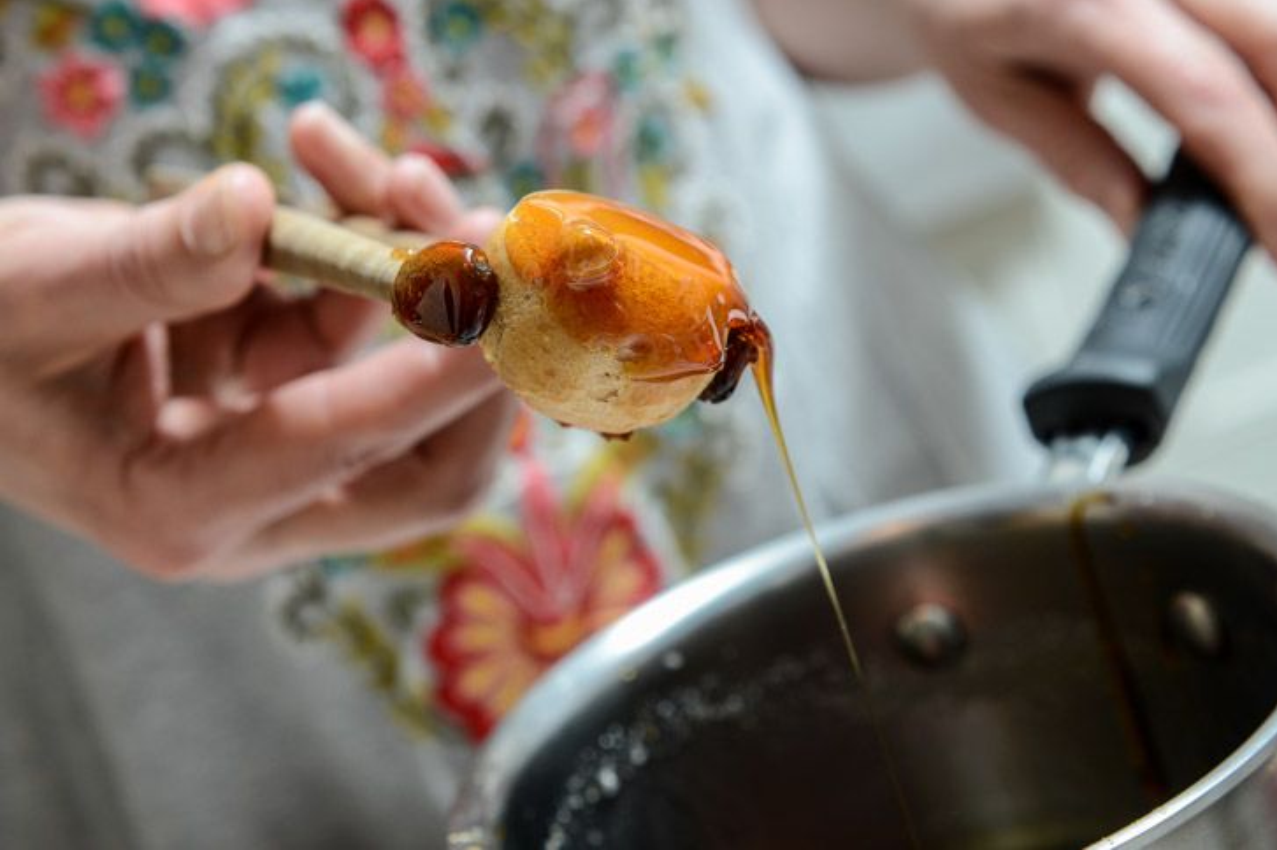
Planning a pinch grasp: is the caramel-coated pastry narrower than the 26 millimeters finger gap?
no
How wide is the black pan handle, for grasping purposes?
I'd put it at 25 millimeters.
